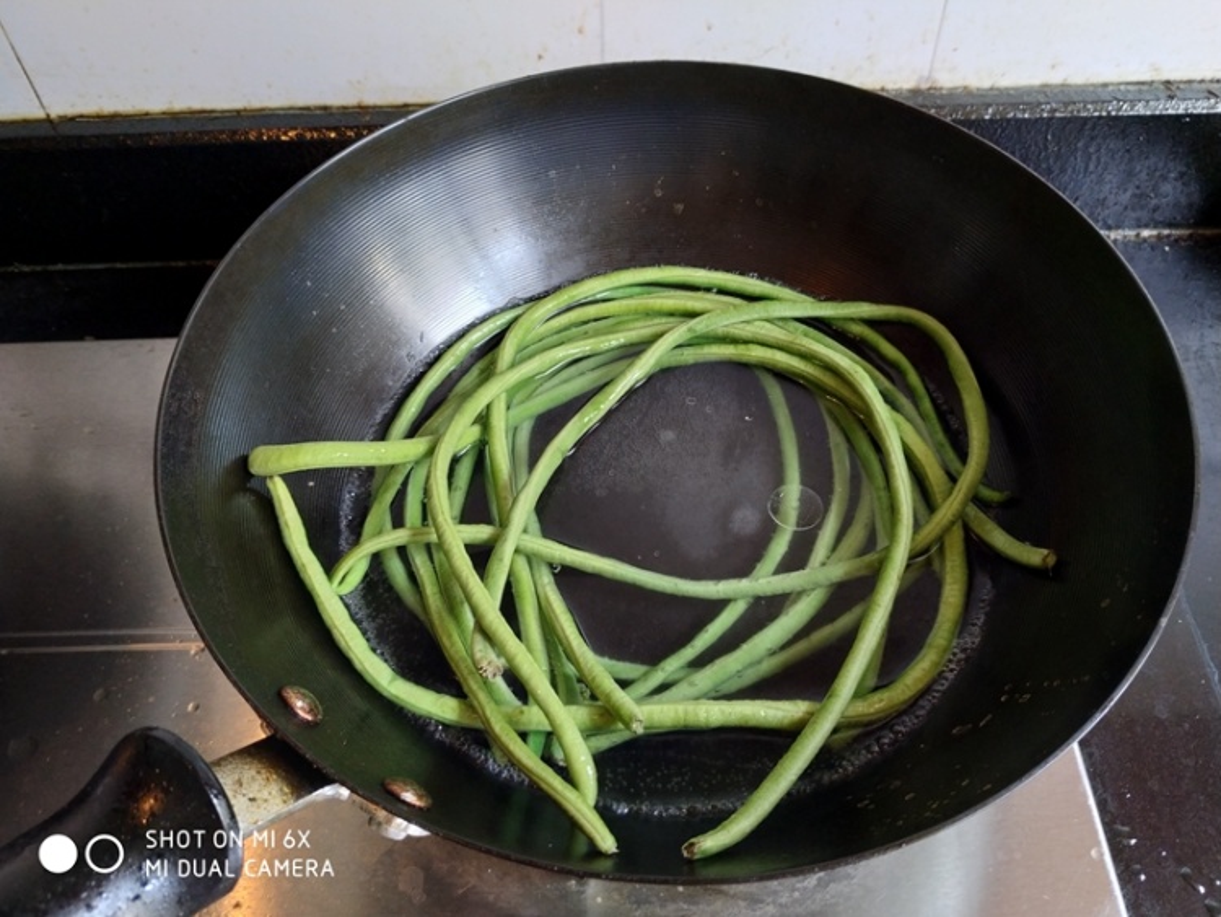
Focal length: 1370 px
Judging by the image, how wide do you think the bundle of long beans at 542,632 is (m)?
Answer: 0.209 metres
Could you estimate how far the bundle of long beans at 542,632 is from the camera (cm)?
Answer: 39.3 centimetres
